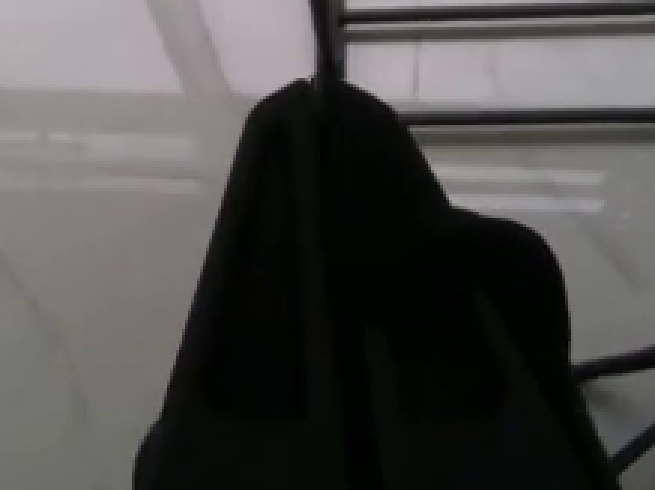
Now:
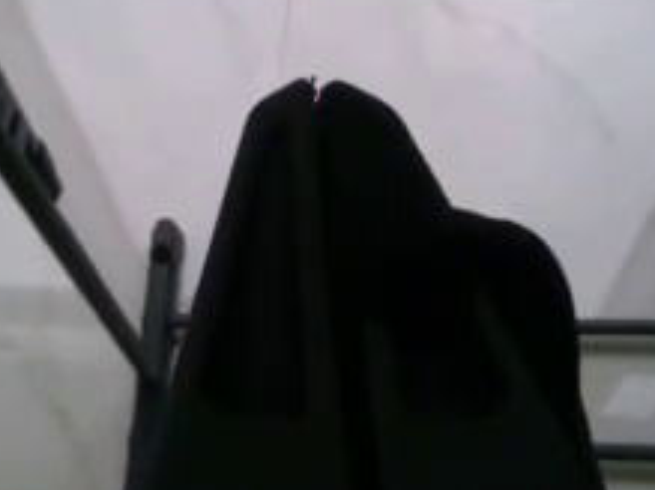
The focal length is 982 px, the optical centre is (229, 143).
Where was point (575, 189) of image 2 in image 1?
out of view
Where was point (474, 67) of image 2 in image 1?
out of view
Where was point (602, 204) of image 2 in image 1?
out of view
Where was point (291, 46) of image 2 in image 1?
out of view
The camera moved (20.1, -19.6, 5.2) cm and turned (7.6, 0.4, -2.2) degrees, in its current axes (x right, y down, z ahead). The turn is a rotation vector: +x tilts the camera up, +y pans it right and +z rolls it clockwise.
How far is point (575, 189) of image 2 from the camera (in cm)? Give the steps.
Match in image 1: out of view, so can't triangulate
Estimated depth ~ 122.0 cm
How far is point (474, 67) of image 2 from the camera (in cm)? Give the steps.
Match in image 1: out of view, so can't triangulate
Estimated depth ~ 131.4 cm
